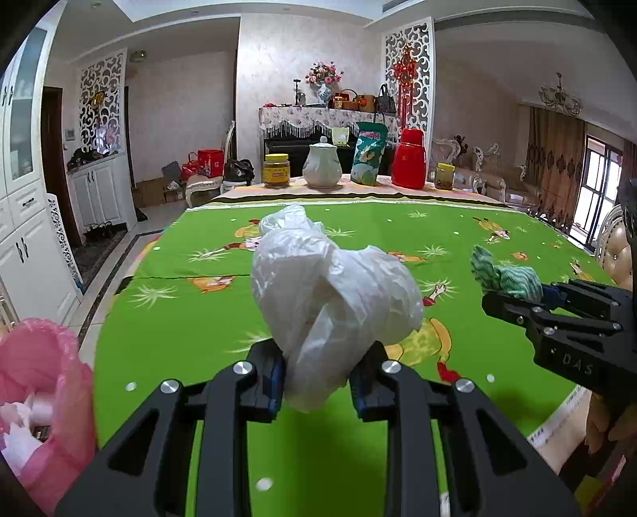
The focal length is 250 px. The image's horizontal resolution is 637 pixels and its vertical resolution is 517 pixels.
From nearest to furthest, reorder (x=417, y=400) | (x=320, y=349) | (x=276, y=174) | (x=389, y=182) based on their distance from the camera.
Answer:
1. (x=417, y=400)
2. (x=320, y=349)
3. (x=276, y=174)
4. (x=389, y=182)

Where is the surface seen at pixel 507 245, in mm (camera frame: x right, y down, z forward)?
(456, -40, 462)

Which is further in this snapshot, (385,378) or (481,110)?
(481,110)

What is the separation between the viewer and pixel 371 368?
0.08 m

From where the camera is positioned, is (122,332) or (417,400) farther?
(122,332)

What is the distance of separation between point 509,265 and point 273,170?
27.96 inches

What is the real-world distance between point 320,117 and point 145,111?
285.1 cm

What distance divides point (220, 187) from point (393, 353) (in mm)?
2763

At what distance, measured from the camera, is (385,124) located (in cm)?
245.3

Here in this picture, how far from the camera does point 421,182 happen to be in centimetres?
85.6

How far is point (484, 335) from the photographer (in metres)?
0.23

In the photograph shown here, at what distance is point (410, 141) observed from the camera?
0.81 m

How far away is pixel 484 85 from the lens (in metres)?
2.77

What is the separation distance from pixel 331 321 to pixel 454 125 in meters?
4.25

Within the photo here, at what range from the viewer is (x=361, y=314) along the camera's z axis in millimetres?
81

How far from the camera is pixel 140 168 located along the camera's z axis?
298.2 centimetres

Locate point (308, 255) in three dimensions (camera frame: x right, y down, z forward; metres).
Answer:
(-0.003, -0.002, 0.085)
